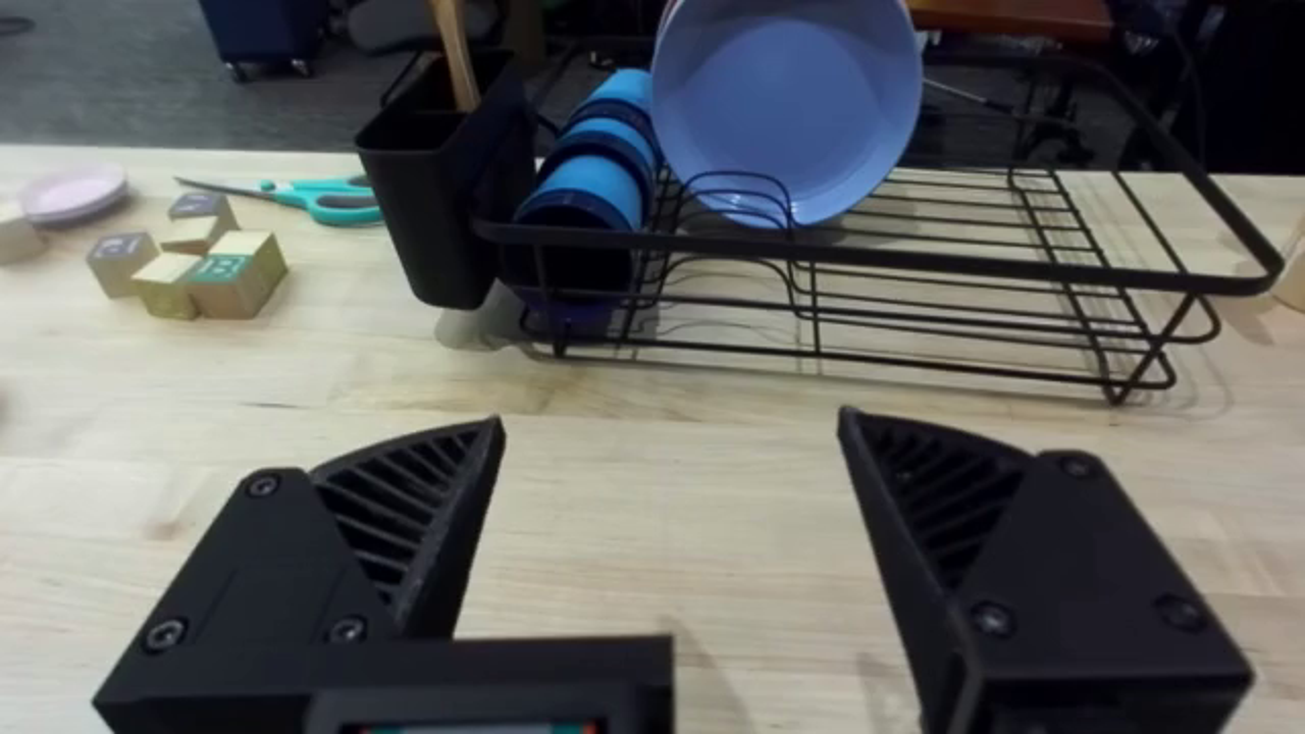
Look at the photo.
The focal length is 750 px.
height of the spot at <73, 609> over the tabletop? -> approx. 0 mm
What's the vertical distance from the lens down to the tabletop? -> approx. 286 mm
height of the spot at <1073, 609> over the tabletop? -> approx. 201 mm
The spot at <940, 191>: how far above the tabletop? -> approx. 0 mm
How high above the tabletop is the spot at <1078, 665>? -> approx. 202 mm
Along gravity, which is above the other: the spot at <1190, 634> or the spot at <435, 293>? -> the spot at <1190, 634>
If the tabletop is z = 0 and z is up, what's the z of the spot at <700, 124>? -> approx. 77 mm
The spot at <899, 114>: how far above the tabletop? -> approx. 91 mm
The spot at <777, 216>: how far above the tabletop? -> approx. 25 mm
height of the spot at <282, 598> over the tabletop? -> approx. 198 mm
